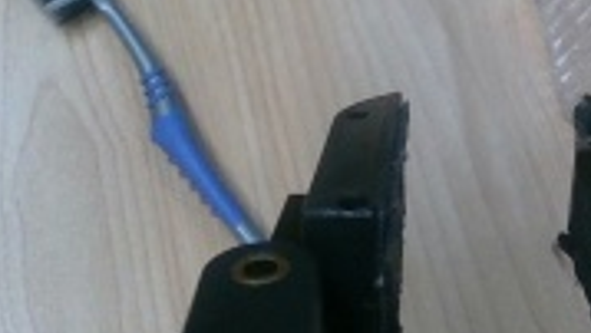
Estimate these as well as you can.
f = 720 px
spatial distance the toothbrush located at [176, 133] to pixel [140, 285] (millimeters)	42
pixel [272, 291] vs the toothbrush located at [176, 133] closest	pixel [272, 291]
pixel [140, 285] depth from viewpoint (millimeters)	206
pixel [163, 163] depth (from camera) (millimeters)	214
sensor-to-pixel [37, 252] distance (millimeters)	206
